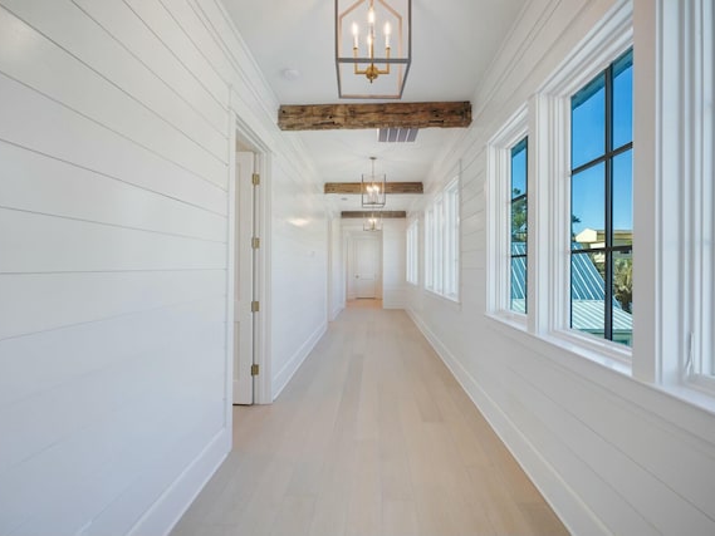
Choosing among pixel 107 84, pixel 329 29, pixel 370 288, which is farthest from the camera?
pixel 370 288

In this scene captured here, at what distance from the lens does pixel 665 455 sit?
1.11 m

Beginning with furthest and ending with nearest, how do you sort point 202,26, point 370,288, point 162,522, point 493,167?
point 370,288
point 493,167
point 202,26
point 162,522

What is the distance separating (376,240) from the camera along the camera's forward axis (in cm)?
1235

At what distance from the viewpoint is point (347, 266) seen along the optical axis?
1241 cm

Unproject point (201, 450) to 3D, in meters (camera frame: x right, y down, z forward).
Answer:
(-0.86, 1.01, 2.00)

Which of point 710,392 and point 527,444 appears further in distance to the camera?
point 527,444

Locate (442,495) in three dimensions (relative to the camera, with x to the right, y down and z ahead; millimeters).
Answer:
(451, 1195, 1876)

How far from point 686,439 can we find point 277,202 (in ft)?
10.4

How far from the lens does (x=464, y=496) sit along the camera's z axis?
6.12ft

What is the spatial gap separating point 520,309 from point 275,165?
2446 millimetres

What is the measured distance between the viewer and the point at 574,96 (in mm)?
1895

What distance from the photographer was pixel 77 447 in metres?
1.13

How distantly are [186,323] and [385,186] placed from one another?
195 inches

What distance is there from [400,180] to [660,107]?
5334 mm

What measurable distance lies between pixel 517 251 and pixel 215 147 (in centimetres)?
215

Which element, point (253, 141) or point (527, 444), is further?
point (253, 141)

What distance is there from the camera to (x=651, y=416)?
1.16 m

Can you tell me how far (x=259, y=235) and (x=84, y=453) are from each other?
85.6 inches

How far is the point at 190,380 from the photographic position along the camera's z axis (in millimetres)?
1861

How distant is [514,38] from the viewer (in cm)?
226

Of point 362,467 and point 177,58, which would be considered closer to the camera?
point 177,58

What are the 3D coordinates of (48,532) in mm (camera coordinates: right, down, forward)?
(-878, 754, 1033)
